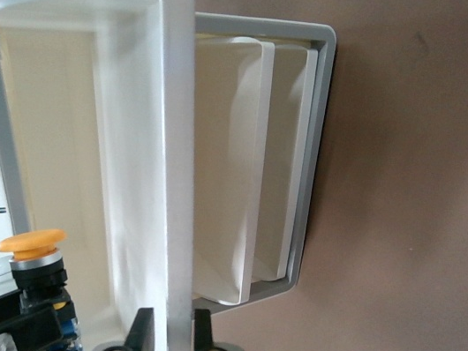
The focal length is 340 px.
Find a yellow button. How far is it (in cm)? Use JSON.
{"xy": [30, 245], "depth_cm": 21.1}
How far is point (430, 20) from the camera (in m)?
0.24
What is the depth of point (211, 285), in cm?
38.4
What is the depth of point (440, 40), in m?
0.24
